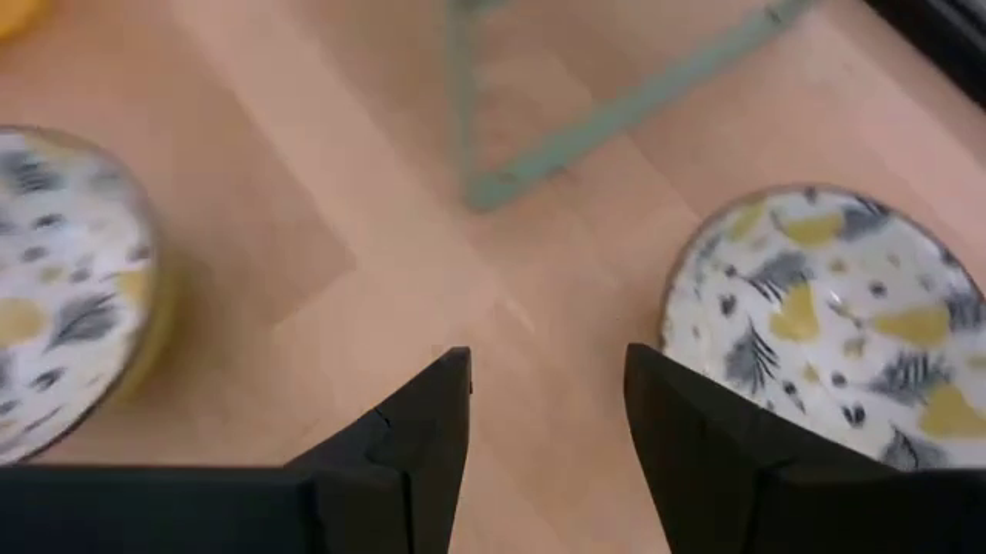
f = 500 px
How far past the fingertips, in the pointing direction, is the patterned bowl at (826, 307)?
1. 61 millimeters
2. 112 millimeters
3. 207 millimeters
2
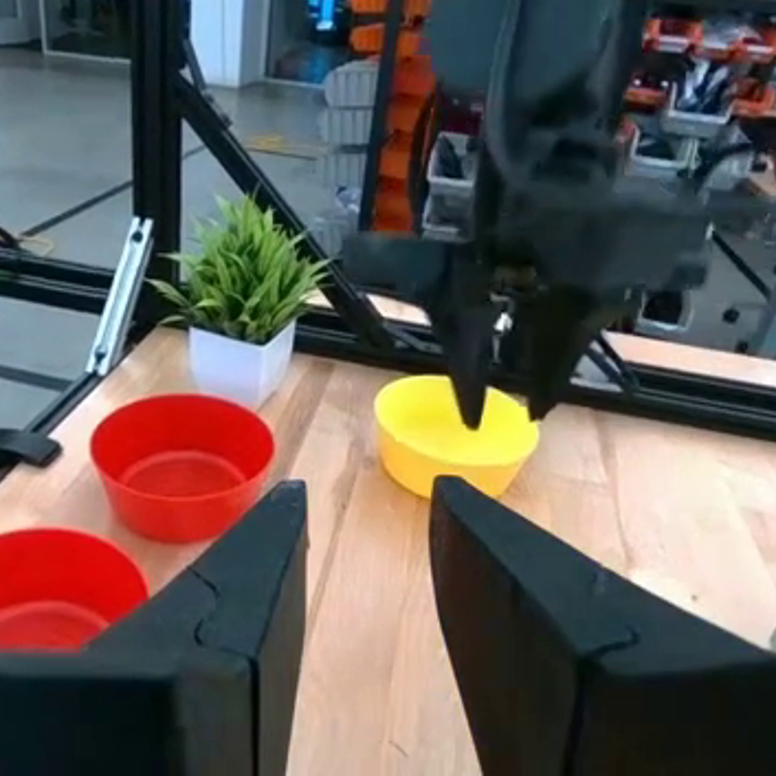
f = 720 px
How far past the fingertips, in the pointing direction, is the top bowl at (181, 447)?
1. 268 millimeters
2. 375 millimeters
2
